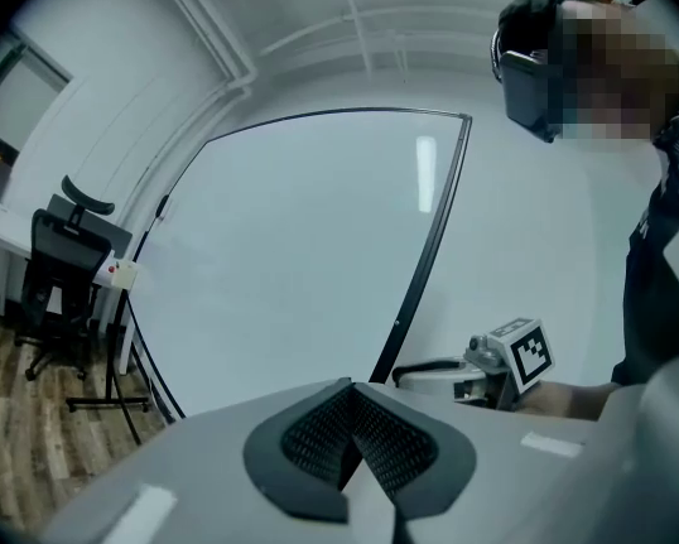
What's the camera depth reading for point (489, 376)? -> 160 mm
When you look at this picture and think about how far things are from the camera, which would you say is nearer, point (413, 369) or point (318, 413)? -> point (318, 413)
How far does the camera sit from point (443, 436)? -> 45 mm
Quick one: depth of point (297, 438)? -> 57 mm
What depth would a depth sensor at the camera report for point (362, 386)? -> 89 mm
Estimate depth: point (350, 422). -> 87 mm
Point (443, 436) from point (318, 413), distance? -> 52 mm
